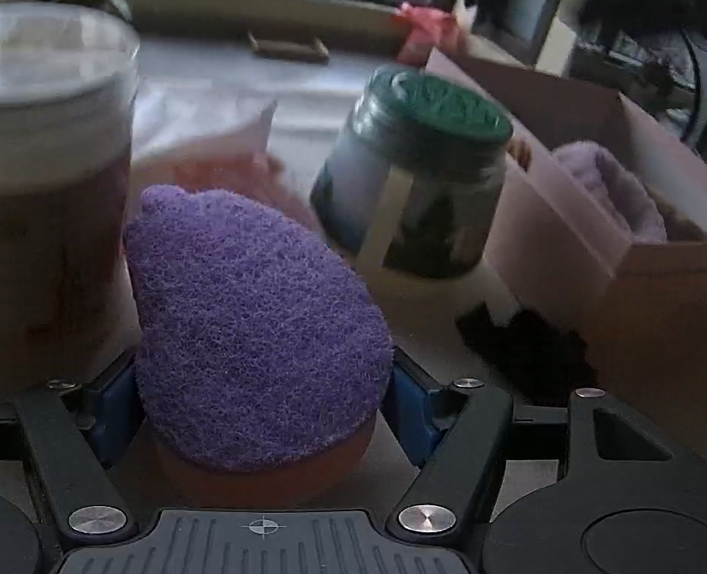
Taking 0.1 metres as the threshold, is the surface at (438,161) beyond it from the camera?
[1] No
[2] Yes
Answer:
2
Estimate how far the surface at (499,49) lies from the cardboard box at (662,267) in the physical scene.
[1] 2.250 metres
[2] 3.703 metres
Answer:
1
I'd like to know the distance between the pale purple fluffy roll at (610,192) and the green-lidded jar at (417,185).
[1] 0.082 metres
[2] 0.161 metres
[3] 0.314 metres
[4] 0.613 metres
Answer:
2
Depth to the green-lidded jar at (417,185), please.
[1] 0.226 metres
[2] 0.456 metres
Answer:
1
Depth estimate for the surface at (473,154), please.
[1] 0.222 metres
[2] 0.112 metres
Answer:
1
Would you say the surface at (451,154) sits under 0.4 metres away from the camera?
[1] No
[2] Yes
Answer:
2
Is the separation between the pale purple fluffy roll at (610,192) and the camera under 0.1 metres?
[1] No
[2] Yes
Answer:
1
